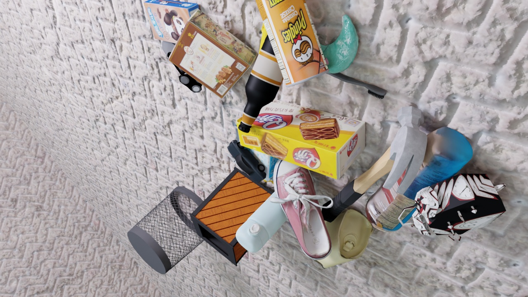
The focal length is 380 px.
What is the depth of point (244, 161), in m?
0.834
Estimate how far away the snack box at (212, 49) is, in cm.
78.8
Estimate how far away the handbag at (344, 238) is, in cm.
83.9
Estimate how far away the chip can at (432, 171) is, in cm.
64.9
